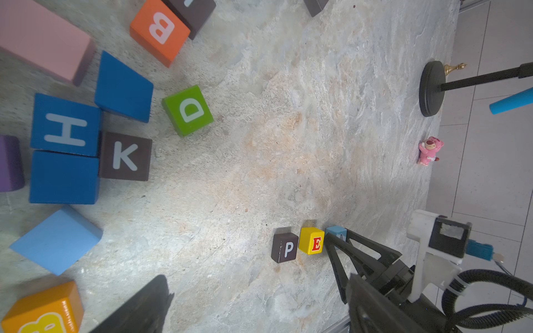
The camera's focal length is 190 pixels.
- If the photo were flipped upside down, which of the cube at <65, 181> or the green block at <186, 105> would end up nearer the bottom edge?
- the green block
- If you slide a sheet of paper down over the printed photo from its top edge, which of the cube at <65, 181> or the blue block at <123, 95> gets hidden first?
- the blue block
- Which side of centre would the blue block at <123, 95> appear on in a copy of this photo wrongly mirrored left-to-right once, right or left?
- right
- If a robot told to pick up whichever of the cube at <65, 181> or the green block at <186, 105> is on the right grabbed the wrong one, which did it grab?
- the cube
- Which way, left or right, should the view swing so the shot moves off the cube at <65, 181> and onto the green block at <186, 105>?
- right
